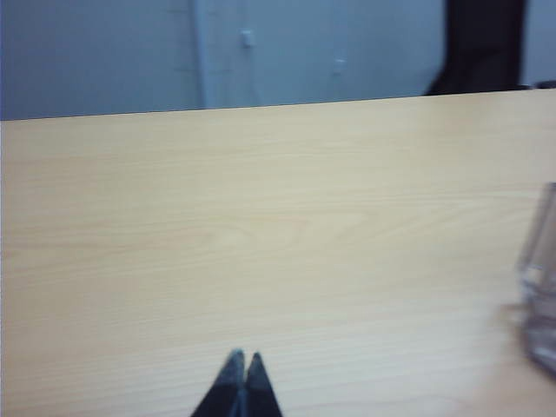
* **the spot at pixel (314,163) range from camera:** 506 mm
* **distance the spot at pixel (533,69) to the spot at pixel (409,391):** 2172 mm
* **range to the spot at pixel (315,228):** 385 mm
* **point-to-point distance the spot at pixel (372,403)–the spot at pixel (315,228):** 180 mm
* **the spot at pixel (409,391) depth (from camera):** 240 mm
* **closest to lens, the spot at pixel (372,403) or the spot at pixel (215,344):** the spot at pixel (372,403)
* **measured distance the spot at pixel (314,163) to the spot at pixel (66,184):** 298 mm
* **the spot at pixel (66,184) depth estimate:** 465 mm
